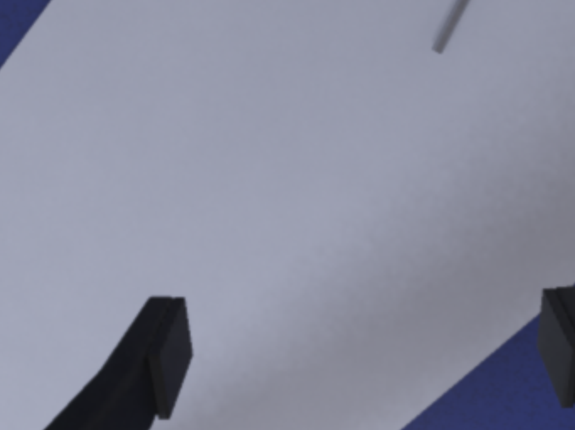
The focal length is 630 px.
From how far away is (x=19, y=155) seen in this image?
31.0 cm

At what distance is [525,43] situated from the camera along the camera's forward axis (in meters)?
0.26

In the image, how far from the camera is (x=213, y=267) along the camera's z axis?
0.32m

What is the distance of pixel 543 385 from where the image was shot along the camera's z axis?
333 mm

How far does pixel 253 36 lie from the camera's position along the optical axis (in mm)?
270
